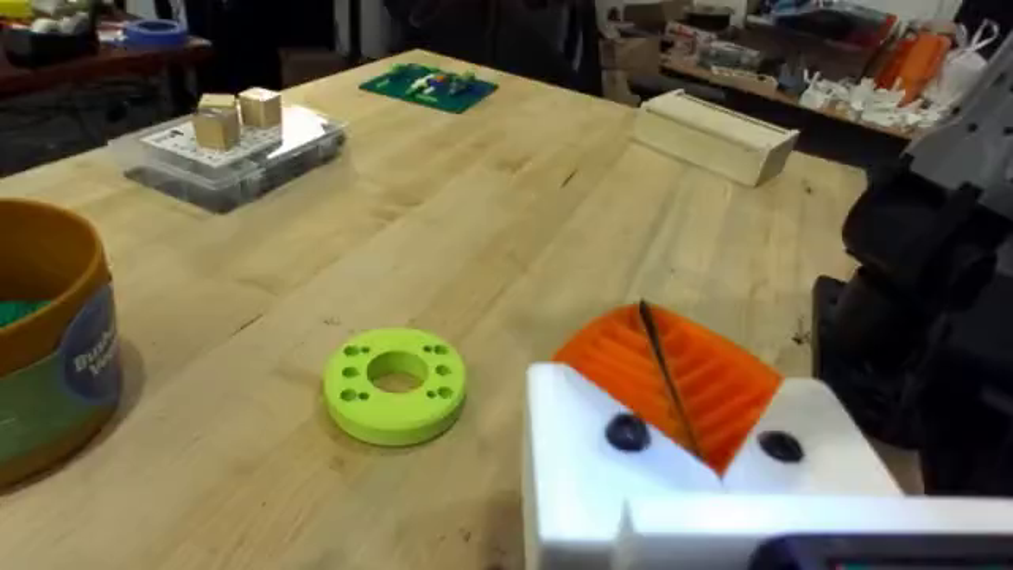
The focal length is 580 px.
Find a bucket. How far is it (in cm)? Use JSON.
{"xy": [46, 357], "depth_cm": 26.1}
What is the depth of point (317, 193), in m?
0.567
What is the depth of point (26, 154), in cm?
208.2
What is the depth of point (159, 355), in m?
0.370
